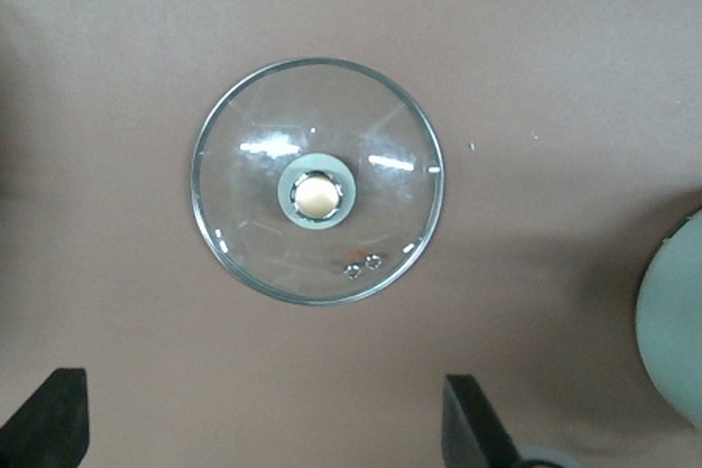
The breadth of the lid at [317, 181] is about 23.9 cm.
